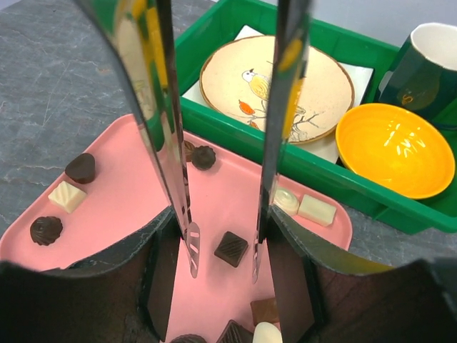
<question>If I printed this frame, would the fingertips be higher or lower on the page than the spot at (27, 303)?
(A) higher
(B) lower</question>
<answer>(A)</answer>
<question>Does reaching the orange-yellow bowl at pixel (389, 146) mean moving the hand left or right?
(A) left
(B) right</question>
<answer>(B)</answer>
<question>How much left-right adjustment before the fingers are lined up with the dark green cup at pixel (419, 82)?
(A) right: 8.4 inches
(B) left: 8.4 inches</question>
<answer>(A)</answer>
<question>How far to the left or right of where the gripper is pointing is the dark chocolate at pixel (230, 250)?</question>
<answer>right: 0.2 inches</answer>
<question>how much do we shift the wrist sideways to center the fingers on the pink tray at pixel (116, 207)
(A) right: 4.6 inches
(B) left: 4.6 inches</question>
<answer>(B)</answer>
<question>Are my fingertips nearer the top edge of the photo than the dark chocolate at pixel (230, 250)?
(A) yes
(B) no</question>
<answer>(A)</answer>
